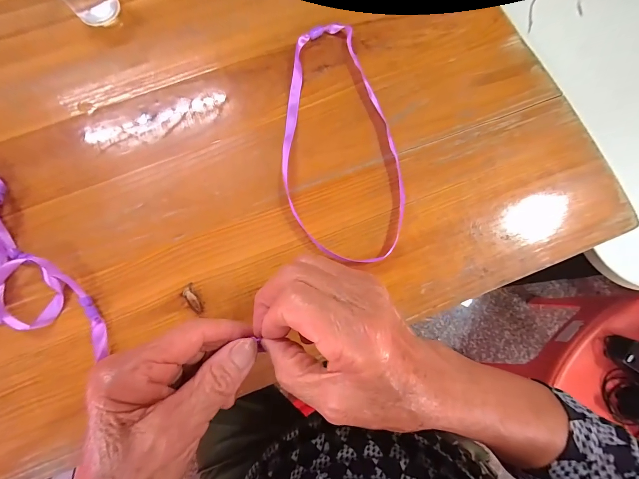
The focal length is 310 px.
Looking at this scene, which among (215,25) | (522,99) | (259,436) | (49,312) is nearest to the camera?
(49,312)

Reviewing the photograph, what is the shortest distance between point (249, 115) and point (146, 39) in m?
0.161

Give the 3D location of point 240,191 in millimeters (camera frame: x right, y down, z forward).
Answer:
(-73, -45, 284)

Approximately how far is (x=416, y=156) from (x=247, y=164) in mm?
159

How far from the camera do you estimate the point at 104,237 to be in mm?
272

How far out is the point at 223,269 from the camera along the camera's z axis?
0.877 feet

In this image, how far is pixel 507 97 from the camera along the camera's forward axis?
30.1cm

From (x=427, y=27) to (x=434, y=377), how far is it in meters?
0.341

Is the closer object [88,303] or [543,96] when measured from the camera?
[88,303]

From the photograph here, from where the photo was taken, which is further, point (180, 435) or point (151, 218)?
point (151, 218)

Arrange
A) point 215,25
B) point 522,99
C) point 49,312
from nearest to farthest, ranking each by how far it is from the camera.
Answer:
point 49,312 < point 522,99 < point 215,25

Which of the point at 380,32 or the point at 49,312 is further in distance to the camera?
the point at 380,32

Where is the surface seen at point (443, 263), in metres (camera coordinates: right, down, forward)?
(0.108, 0.021, 0.266)

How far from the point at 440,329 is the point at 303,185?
0.871m

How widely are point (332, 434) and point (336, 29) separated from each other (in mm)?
432

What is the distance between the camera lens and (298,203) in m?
0.275

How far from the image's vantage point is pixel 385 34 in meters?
0.322

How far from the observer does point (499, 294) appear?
100.3 centimetres

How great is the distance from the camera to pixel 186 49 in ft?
1.084

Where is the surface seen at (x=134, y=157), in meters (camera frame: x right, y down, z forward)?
(-0.177, -0.078, 0.291)

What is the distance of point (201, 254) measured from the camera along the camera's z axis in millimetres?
272

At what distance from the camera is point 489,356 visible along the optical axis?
94.6cm

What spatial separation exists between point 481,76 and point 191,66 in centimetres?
29.9
